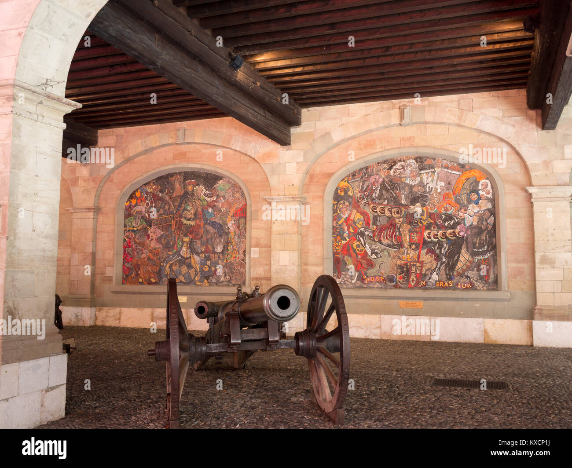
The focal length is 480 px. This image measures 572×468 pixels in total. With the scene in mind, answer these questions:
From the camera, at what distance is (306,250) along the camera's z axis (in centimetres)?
934

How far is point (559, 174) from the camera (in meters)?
8.02

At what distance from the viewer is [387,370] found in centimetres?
609

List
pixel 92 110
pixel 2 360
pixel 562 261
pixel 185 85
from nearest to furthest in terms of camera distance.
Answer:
pixel 2 360, pixel 185 85, pixel 562 261, pixel 92 110

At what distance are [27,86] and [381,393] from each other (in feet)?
13.9

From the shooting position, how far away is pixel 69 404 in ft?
14.6

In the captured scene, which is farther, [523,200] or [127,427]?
[523,200]

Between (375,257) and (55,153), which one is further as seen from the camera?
(375,257)

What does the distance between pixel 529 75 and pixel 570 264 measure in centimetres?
311

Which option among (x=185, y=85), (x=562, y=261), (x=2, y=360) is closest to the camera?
(x=2, y=360)

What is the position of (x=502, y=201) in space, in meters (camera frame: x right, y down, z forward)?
(3.80, -0.57, 8.40)

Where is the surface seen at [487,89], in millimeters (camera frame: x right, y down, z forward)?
(3528, -2520, 8383)

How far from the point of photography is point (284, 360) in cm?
674

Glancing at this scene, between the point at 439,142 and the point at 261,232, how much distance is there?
380 centimetres

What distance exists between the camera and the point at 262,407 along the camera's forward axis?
4.40 m

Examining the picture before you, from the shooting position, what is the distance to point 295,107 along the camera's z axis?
909 cm

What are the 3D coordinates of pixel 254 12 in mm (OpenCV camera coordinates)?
(-386, -2763, 5965)

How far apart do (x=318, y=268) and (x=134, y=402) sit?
17.0 feet

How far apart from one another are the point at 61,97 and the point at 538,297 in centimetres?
758

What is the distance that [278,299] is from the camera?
156 inches

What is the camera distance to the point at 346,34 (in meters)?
6.41

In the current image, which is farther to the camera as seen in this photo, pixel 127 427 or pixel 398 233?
pixel 398 233

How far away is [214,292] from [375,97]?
4926 mm
